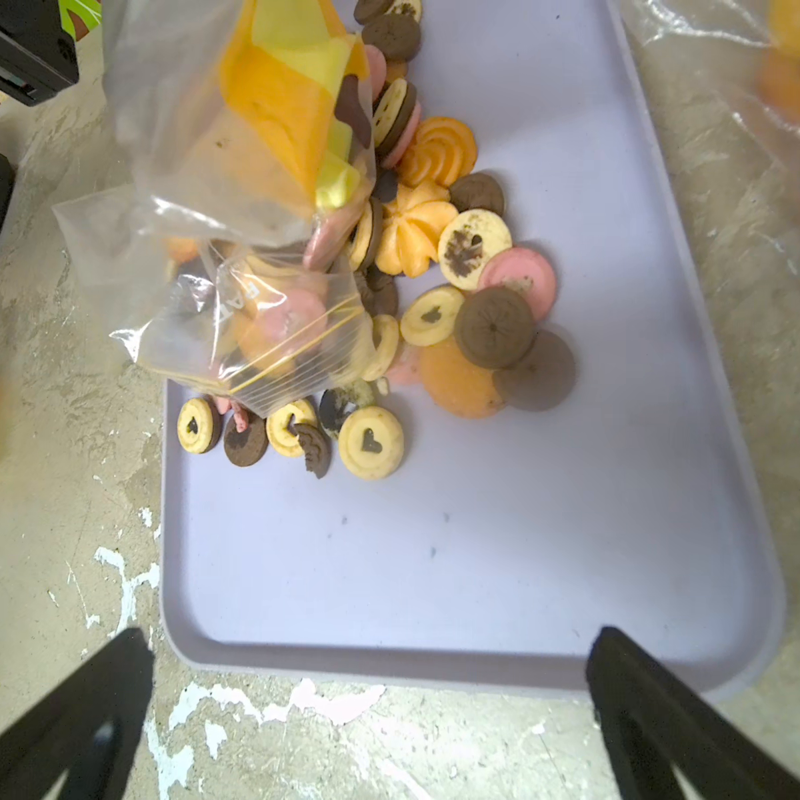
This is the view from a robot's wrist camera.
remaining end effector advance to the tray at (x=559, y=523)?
About 6.7 cm.
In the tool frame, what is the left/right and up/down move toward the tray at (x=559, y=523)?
7.0 cm to the right, 2.5 cm down.
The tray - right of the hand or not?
Yes.
